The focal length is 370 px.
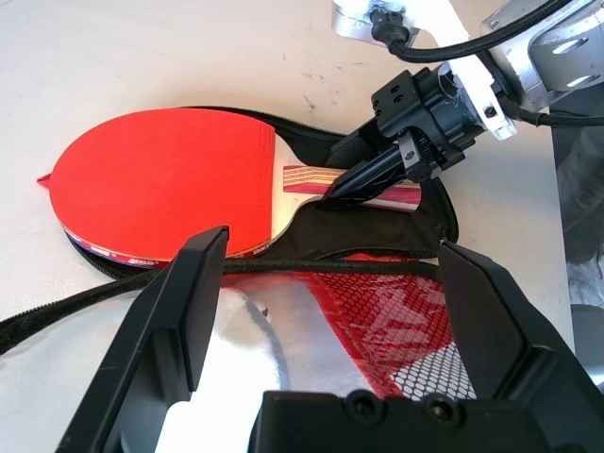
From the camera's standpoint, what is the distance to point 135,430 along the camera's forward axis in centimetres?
6.8

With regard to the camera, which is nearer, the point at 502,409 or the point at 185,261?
the point at 502,409

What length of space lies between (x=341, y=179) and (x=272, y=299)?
9.7 cm

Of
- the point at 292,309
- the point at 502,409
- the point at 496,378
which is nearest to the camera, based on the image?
the point at 502,409

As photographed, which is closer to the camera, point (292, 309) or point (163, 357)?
point (163, 357)

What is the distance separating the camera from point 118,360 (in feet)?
0.23

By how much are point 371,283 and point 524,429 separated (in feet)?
0.59

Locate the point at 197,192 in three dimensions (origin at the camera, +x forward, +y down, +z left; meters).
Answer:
(0.255, -0.025, 0.071)

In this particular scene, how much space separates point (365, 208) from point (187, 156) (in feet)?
0.46

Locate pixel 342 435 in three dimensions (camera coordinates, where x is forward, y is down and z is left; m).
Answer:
(0.056, 0.031, -0.006)

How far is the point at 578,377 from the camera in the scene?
0.07 meters

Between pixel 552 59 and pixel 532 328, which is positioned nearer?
pixel 532 328

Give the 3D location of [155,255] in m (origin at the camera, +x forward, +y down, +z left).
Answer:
(0.227, 0.016, 0.090)

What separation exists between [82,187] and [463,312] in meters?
0.24

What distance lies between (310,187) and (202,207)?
0.08 meters

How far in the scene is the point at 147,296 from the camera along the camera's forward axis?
3.40 inches

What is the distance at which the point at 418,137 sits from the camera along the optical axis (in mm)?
233

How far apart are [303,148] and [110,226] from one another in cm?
16.2

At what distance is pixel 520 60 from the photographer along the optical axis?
0.620ft

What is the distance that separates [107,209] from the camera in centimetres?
23.9

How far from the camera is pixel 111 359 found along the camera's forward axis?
0.230ft

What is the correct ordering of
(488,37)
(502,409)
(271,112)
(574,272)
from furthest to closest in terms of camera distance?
(574,272) → (271,112) → (488,37) → (502,409)

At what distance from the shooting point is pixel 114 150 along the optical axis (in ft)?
0.86
